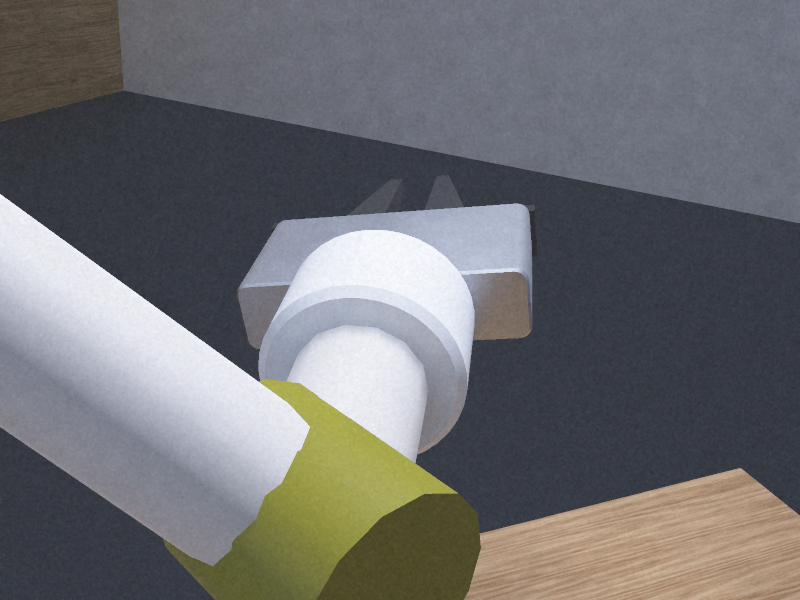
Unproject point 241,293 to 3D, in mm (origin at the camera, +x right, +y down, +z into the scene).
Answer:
(-60, -2, 344)

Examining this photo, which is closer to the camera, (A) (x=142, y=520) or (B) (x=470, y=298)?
(A) (x=142, y=520)

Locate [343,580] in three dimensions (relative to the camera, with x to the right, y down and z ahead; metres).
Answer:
(-0.012, 0.061, 0.198)

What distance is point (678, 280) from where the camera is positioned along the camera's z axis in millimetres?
2623

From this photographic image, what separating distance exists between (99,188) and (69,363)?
299.2 centimetres

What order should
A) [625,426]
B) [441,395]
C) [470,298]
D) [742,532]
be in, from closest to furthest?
[441,395], [470,298], [742,532], [625,426]

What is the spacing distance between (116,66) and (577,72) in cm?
216.2

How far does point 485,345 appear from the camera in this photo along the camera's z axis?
218.9cm

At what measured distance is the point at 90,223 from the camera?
2737mm

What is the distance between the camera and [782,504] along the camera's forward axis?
60.2 cm

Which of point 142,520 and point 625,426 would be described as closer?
point 142,520

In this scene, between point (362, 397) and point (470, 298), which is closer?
point (362, 397)

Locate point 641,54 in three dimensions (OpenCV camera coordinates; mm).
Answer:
(848, -862, 3172)

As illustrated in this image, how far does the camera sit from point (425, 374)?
0.958 ft

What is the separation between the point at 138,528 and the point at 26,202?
5.516 ft

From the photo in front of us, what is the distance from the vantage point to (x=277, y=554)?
8.02 inches

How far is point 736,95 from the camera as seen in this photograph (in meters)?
3.084

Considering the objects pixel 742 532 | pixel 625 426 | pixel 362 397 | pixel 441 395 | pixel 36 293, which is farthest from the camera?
pixel 625 426

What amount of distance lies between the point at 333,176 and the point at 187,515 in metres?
3.127

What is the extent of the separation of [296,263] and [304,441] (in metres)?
0.141

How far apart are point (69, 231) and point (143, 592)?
60.95 inches

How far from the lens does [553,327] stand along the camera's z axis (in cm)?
229.9

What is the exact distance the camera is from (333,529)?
0.656 feet
